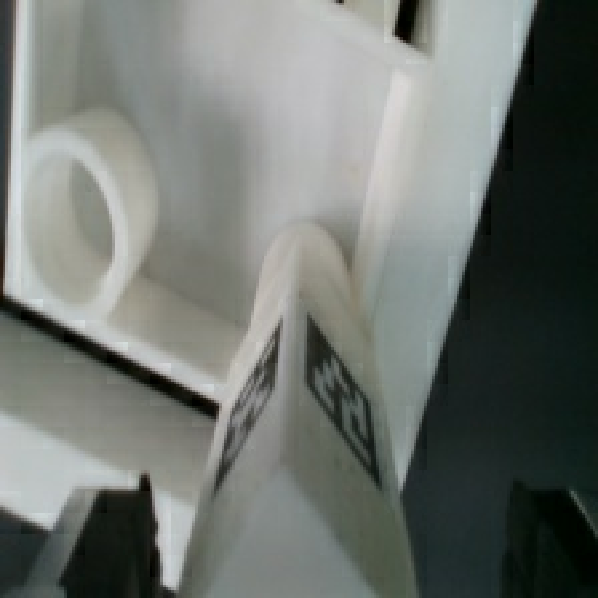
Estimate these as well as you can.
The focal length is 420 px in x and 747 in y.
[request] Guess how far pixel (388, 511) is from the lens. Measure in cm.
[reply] Maybe 8.2 centimeters.
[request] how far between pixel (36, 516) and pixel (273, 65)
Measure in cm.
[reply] Estimated: 11.4 centimeters.
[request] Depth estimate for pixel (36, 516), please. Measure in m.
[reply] I'd say 0.138 meters.
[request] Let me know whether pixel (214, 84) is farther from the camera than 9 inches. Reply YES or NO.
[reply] NO
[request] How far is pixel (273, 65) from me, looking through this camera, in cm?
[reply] Its depth is about 13.7 centimeters.
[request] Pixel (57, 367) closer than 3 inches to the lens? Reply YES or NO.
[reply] NO
